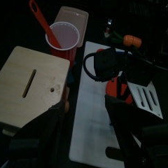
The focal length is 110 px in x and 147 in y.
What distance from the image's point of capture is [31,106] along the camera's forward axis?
0.708 ft

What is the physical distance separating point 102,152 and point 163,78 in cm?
33.9

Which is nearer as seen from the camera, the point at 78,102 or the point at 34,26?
the point at 78,102

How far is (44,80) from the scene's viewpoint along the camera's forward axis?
0.24 m

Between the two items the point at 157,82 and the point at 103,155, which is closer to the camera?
the point at 103,155

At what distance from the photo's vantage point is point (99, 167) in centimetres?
28.5

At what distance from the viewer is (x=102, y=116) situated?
13.46 inches

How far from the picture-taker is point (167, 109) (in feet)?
1.25

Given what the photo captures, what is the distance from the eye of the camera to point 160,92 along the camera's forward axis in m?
0.41

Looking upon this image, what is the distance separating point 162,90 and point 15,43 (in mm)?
578

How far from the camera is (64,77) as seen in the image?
25.3cm

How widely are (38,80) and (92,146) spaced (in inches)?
7.66

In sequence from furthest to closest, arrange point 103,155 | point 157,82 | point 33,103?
1. point 157,82
2. point 103,155
3. point 33,103

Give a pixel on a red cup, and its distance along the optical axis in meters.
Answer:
[64, 36], 0.362 meters

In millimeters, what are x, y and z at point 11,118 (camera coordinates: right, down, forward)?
(-136, 48, 202)

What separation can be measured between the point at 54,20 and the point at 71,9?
10.3 centimetres

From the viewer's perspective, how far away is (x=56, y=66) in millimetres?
264

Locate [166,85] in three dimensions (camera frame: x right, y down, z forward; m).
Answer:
(0.322, 0.003, 0.425)
